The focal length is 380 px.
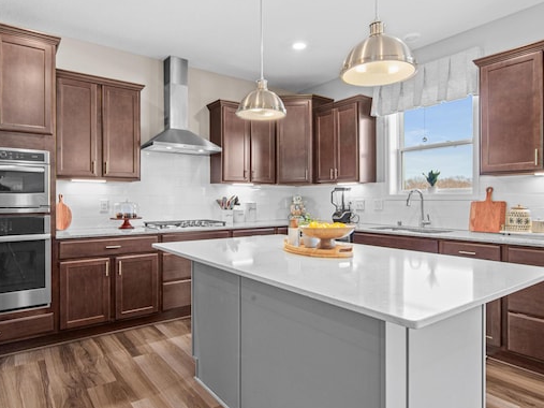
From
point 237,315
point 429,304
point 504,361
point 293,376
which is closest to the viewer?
point 429,304

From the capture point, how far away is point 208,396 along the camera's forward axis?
231 centimetres

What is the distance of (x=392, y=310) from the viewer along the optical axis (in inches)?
42.5

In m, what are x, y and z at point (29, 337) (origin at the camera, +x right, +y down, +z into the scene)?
(-1.94, 1.06, 3.01)

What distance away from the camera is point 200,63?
4429mm

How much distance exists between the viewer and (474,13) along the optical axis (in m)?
3.24

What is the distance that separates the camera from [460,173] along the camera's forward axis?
149 inches

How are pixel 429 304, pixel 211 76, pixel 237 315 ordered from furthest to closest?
pixel 211 76 → pixel 237 315 → pixel 429 304

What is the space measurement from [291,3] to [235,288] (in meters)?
2.36

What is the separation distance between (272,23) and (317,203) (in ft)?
8.37

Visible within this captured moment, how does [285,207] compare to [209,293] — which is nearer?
[209,293]

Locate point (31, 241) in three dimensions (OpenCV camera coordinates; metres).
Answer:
(-1.92, 0.30, 3.00)

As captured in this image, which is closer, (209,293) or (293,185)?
(209,293)

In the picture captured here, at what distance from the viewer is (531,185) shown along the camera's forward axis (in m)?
3.18

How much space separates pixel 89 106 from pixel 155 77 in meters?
0.96

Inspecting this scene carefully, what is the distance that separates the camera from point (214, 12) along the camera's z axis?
321 cm

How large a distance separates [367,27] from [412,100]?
95cm

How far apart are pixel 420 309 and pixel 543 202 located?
9.03 feet

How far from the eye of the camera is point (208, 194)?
4.65 meters

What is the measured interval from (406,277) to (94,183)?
3347 mm

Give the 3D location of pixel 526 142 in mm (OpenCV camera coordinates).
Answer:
(1948, -474, 2892)

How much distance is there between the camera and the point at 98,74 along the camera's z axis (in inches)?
152
